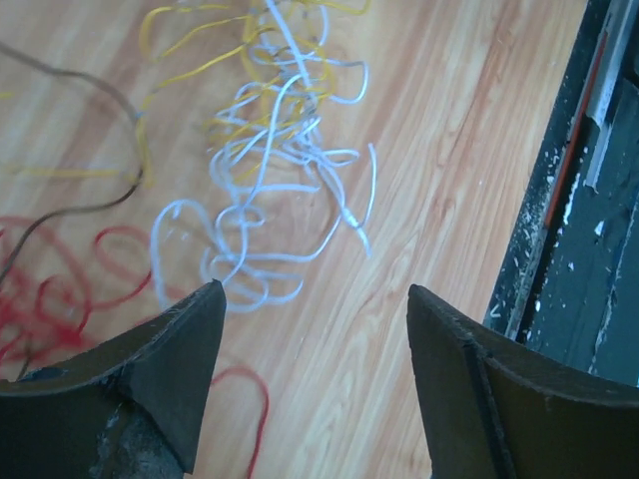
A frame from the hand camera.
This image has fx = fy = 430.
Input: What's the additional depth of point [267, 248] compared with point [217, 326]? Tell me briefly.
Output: Around 11.1 centimetres, I think.
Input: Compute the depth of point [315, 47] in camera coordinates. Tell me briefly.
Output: 26.1 centimetres.
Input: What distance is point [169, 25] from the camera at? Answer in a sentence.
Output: That's 23.2 centimetres.
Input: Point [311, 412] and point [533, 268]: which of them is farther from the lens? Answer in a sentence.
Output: Point [533, 268] is the farther one.
